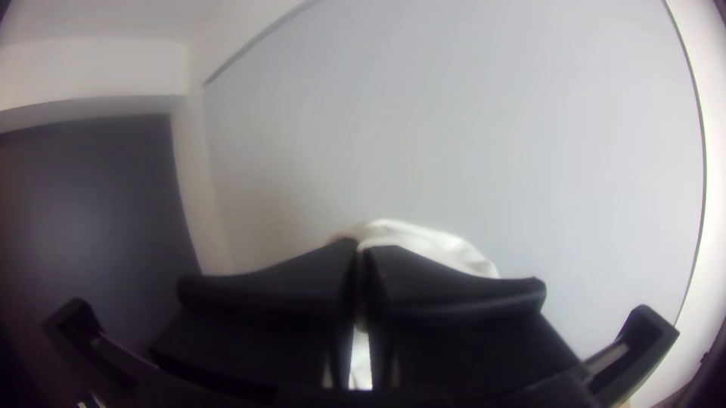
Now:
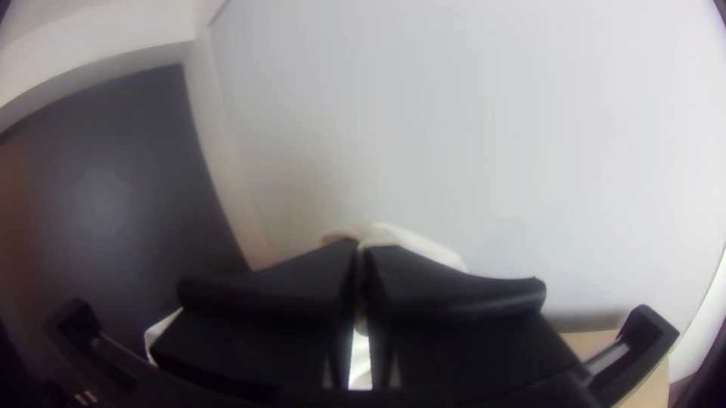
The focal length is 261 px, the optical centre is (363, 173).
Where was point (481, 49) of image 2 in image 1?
[466, 167]
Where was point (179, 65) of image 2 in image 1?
[167, 115]
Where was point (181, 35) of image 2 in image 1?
[172, 87]
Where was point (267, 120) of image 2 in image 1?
[256, 199]
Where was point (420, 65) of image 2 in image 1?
[410, 176]
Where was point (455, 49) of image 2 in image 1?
[443, 165]
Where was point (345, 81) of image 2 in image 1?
[339, 180]
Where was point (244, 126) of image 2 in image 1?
[231, 198]
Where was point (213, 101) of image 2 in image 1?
[199, 164]
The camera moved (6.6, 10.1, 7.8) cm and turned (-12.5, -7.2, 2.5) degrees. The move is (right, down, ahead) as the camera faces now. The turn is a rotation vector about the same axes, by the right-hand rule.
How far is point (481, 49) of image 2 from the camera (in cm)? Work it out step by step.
Same point in image 1: (466, 167)
Lens distortion: too large to triangulate
Depth by eye ≈ 43.2 cm
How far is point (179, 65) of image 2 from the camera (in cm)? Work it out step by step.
Same point in image 1: (167, 115)
Lens distortion: too large to triangulate
Depth by eye ≈ 138.0 cm
